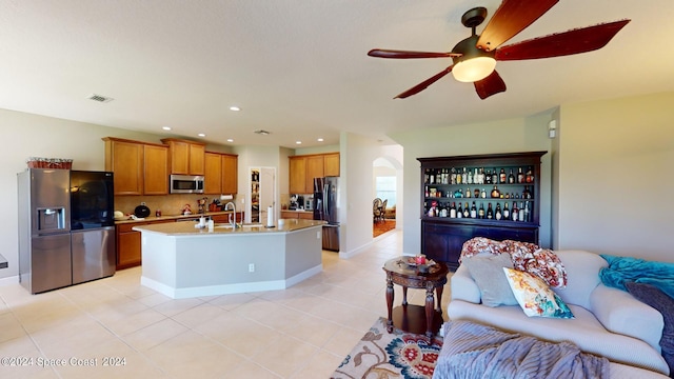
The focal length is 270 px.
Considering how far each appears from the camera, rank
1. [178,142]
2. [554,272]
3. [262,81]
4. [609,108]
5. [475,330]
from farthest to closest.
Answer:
[178,142], [609,108], [262,81], [554,272], [475,330]

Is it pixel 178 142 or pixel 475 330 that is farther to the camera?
pixel 178 142

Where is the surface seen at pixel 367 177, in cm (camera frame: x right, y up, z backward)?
(72, 29, -639)

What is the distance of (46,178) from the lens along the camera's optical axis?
3732 mm

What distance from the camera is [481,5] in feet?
5.60

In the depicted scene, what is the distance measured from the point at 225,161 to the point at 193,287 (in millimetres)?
3787

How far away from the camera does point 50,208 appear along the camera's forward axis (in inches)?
148

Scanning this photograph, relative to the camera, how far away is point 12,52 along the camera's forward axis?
2229mm

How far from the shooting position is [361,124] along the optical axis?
4.77m

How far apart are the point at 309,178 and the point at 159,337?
4.72m

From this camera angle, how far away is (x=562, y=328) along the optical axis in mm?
1824

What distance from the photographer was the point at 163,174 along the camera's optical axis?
5473 mm

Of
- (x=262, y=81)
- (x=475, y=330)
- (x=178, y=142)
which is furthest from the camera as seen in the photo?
(x=178, y=142)

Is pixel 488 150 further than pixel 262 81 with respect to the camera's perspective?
Yes

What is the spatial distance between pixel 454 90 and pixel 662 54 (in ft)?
5.48

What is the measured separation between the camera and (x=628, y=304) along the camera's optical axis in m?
1.80

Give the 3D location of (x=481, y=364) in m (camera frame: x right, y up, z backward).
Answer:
(0.81, -0.99, -1.49)

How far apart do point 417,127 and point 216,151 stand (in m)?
4.91

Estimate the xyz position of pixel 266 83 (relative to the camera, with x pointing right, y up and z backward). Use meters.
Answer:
(-0.77, 1.16, -2.91)

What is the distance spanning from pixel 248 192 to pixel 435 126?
4.77 meters

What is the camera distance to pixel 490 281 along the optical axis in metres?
2.20

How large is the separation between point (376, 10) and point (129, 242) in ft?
17.6

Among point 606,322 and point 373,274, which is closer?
point 606,322
